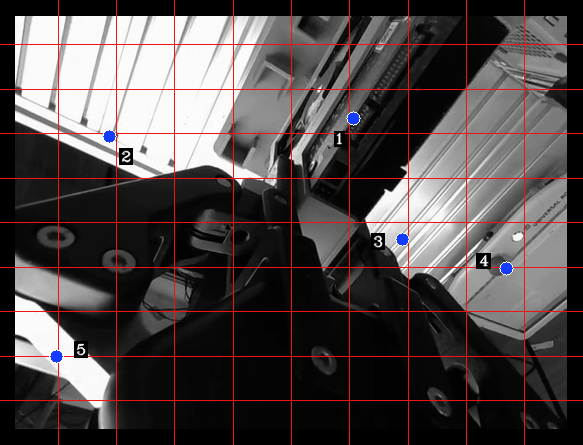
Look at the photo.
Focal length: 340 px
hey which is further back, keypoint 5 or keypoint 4 keypoint 4
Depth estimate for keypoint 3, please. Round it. ~21 inches
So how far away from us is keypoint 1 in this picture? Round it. ~5 inches
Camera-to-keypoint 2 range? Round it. ~18 inches
